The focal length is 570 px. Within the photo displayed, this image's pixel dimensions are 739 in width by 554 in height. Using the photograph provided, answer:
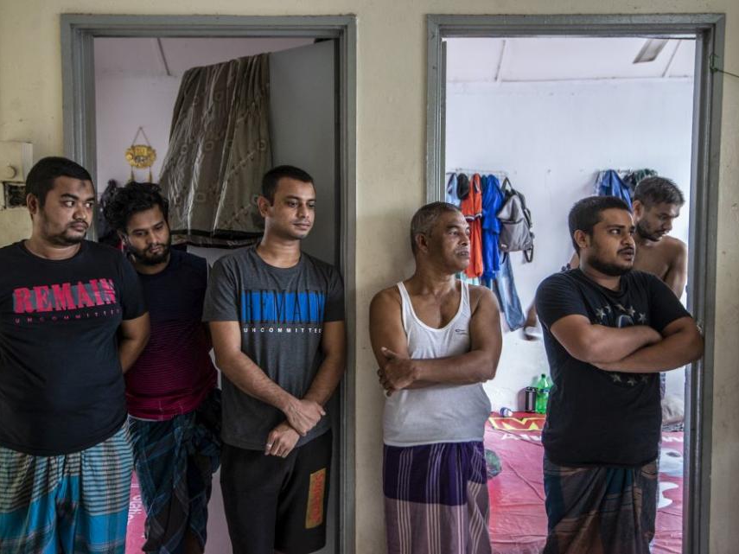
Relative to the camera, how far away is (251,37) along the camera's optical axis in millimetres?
2077

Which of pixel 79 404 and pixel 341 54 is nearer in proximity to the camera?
pixel 79 404

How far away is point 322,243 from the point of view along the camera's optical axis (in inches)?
89.4

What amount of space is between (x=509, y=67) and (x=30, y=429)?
13.1 ft

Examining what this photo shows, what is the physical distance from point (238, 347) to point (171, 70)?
328 cm

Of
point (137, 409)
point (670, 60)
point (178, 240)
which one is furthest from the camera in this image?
point (670, 60)

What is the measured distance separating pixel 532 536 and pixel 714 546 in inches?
32.0

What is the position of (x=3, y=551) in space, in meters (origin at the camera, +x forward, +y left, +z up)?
(1.74, 1.14, -0.85)

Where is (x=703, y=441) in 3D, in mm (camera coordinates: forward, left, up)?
(2106, -1221, -600)

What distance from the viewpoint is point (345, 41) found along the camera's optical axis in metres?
2.05

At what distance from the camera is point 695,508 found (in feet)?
6.98

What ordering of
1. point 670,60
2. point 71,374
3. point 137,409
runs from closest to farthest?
point 71,374, point 137,409, point 670,60

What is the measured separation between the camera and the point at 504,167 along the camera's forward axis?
4.57 meters

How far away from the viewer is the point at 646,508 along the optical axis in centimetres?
193

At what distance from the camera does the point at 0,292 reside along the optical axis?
5.55 ft

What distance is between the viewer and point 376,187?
207 centimetres

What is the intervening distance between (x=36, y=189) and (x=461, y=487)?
1.66 m

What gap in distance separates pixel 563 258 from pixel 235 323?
350cm

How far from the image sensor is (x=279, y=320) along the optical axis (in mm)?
1878

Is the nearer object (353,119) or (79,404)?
(79,404)

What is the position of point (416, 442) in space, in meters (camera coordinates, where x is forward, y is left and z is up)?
(1.91, -0.16, -0.55)

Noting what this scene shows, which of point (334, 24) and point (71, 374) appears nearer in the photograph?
point (71, 374)

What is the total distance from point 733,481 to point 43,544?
236cm
